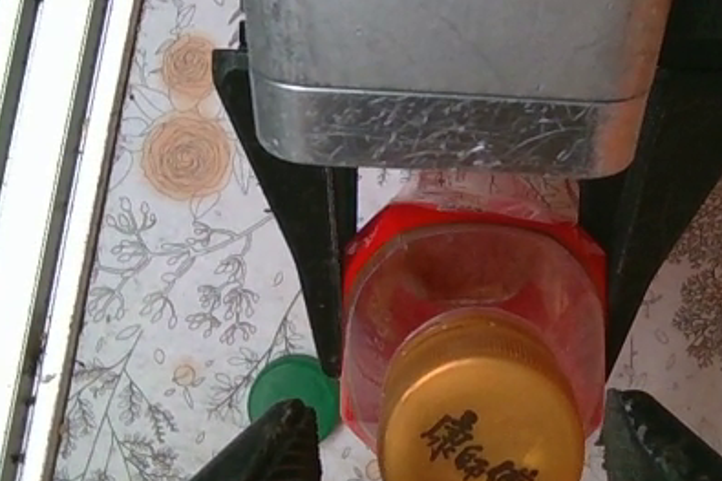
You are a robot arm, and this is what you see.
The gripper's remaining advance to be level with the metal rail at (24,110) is 9 inches.
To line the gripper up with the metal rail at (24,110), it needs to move 7 inches left.
